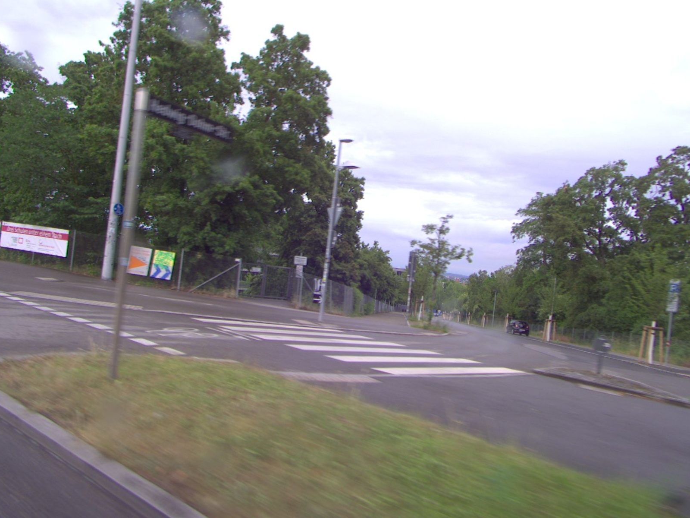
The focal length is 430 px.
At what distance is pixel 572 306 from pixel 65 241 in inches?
1609

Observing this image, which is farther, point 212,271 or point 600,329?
point 600,329

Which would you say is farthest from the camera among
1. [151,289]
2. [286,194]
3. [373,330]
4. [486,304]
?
[486,304]

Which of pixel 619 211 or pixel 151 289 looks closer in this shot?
pixel 151 289

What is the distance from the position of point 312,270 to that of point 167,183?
14708 mm

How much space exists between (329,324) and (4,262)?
1359 centimetres

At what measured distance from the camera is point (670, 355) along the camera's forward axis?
23790 mm

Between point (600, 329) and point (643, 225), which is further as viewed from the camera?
point (600, 329)

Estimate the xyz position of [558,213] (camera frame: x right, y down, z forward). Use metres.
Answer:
(20.15, -4.09, 39.74)

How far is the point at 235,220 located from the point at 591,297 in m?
36.2

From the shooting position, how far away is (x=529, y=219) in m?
55.9

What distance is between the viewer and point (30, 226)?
17.5 meters

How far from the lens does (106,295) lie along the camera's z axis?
39.9 feet

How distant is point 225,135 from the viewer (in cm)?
493

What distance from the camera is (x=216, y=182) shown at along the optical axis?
1602cm

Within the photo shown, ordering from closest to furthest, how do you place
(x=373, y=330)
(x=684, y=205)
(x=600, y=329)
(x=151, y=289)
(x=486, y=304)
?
(x=373, y=330), (x=151, y=289), (x=684, y=205), (x=600, y=329), (x=486, y=304)

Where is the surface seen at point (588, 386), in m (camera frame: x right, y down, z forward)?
(5.24, 2.64, 8.94)

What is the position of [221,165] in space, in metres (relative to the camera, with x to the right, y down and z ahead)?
(-4.70, -3.44, 16.49)

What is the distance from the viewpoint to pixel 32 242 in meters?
17.4

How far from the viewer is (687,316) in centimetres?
2474

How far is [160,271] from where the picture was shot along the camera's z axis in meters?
16.2

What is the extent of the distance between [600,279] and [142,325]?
40.4m

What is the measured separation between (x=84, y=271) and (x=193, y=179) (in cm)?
568
